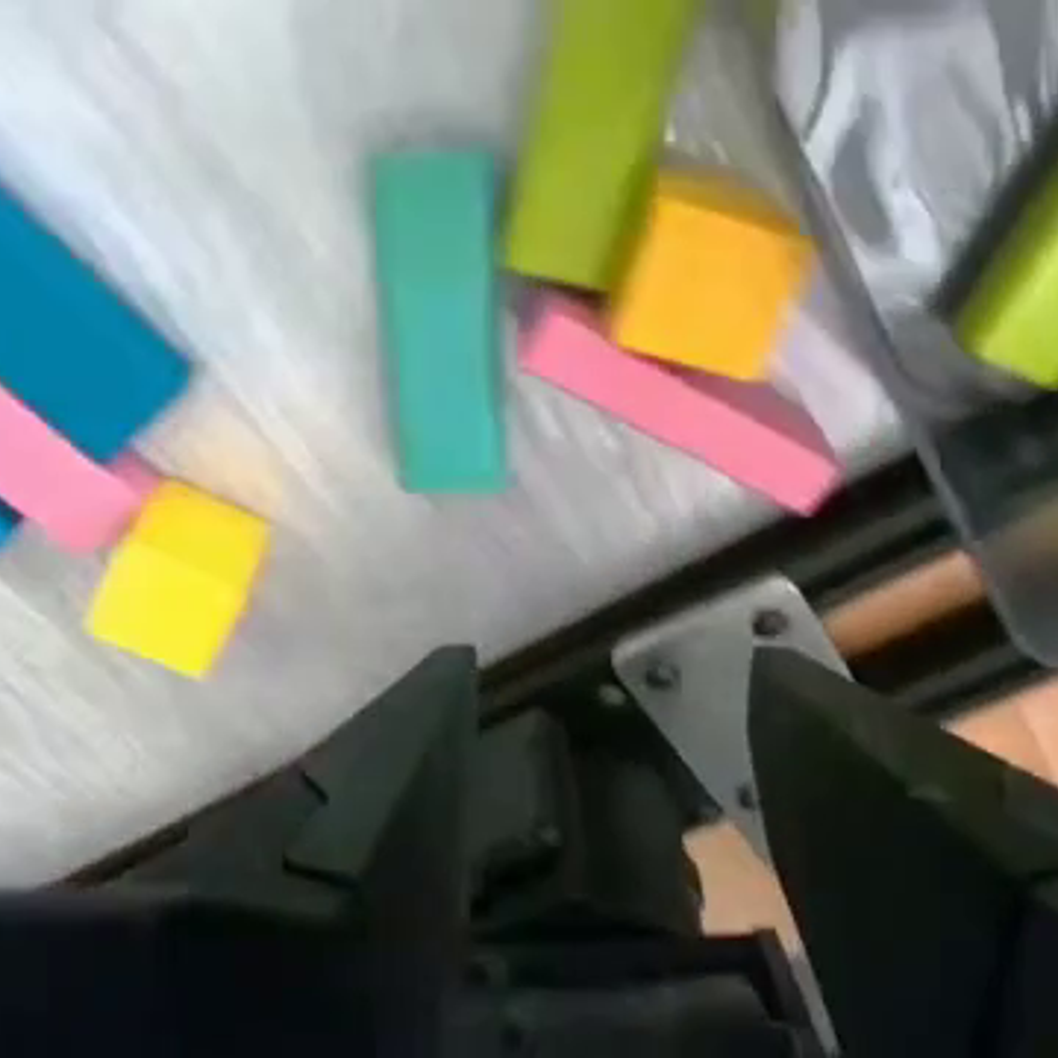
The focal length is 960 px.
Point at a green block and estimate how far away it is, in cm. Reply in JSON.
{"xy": [598, 116], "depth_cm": 18.1}
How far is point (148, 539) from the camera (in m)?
0.222
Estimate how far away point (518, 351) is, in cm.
22.1
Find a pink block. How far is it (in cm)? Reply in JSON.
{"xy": [724, 421], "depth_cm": 20.8}
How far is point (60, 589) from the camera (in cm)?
26.2
